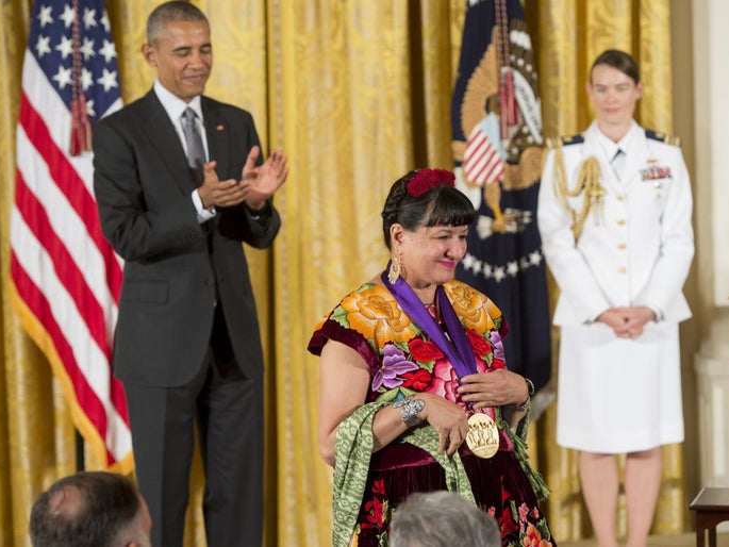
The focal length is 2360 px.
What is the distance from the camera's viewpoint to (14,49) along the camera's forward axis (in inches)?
406

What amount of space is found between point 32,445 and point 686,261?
2992 millimetres

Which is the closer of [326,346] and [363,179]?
[326,346]

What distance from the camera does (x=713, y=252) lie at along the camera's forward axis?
36.8ft

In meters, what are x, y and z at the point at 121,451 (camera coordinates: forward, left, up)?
(10.10, 1.04, -0.76)

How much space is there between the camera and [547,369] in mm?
10540

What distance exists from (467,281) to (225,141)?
1.90 metres

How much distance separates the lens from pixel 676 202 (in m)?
9.81

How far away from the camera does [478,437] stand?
553cm

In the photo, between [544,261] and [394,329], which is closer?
[394,329]

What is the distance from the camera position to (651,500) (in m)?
9.96

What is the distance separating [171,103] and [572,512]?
11.5 ft

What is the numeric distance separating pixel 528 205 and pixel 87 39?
2.06 meters

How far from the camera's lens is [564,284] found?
9.83 m

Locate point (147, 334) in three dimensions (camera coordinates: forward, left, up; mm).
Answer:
(8429, 774, -218)

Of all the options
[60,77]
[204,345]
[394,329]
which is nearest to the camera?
[394,329]

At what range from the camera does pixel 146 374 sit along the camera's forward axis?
8.44 m

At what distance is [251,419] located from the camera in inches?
349

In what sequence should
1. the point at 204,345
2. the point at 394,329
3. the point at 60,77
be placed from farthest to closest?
the point at 60,77 → the point at 204,345 → the point at 394,329

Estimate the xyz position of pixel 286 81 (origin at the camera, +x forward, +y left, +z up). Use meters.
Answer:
(10.66, 0.35, 0.87)

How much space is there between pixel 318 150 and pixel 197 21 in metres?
2.15

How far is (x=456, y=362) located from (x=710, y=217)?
5.87 meters

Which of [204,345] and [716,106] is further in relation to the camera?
[716,106]
